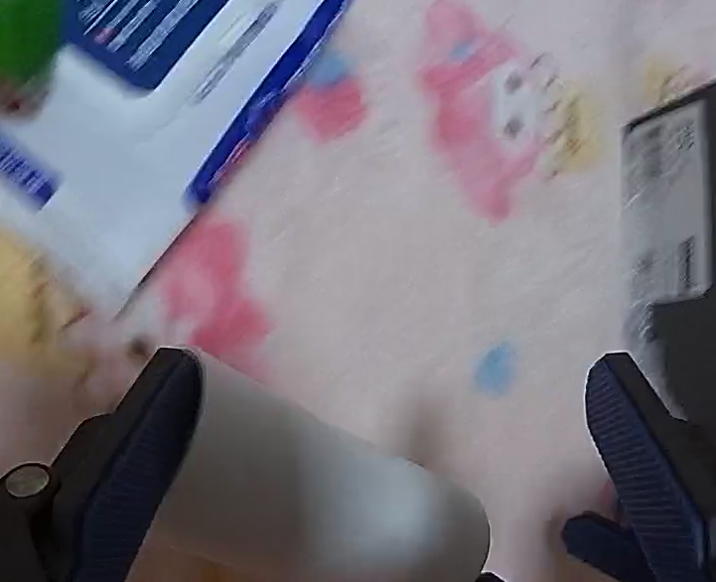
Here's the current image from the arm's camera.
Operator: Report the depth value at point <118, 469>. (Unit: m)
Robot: Around 0.078 m.
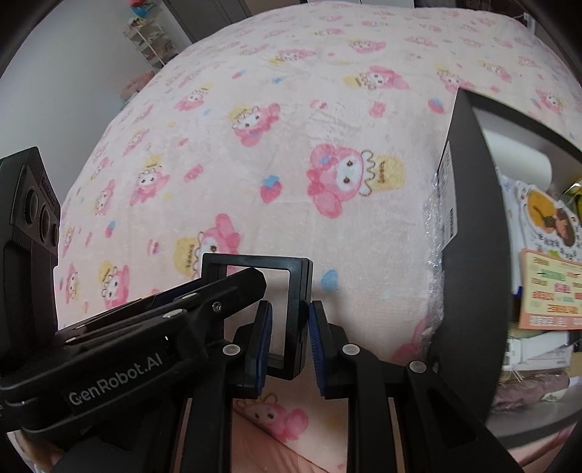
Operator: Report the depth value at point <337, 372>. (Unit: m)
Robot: Around 0.069 m.
